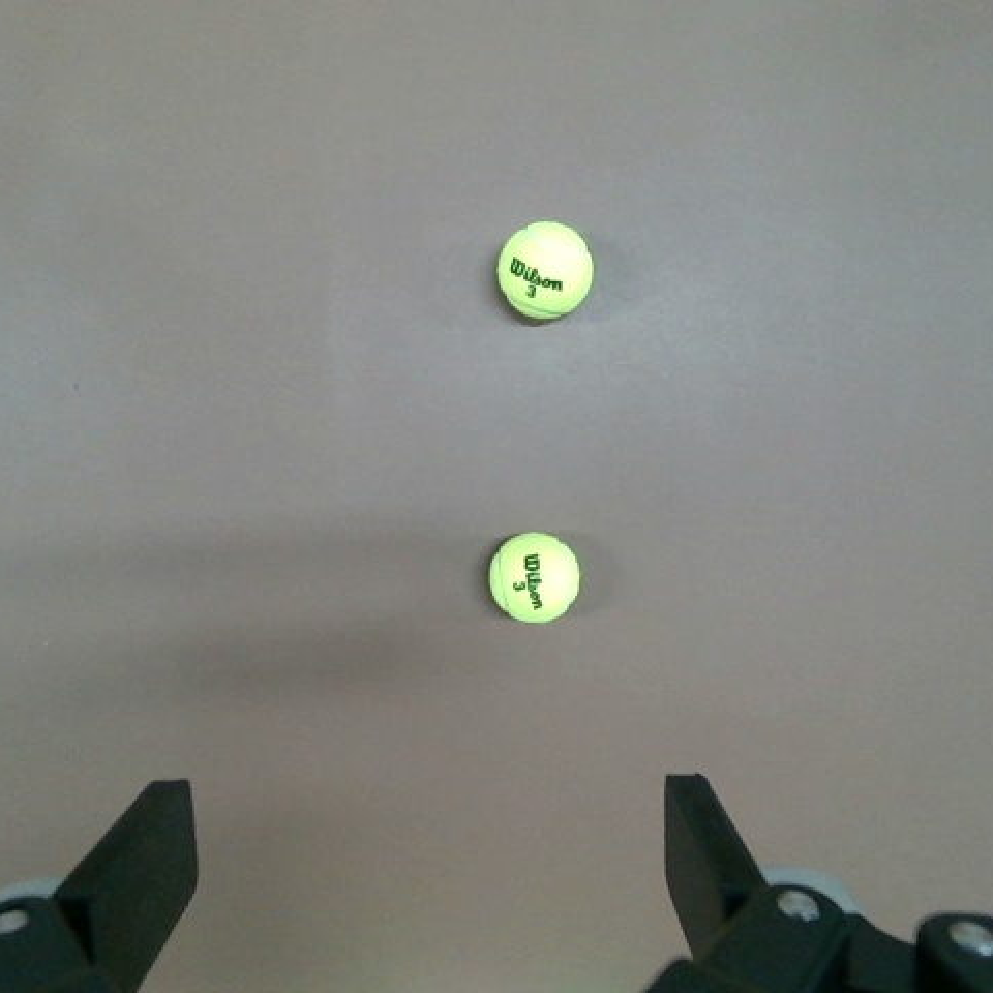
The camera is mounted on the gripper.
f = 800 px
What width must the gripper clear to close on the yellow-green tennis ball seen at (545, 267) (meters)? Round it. I'd put it at 0.07 m.
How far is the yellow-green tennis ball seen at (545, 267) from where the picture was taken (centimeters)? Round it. The camera is 57 cm from the yellow-green tennis ball seen at (545, 267).
